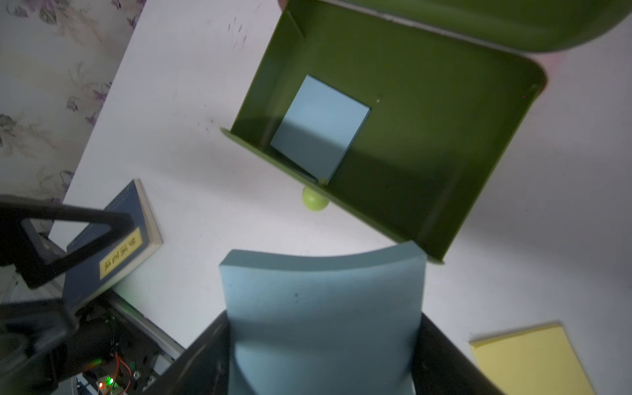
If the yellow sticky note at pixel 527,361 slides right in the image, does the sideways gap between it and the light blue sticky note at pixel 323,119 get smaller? No
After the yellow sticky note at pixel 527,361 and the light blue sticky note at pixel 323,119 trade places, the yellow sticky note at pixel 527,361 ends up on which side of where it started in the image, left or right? Left
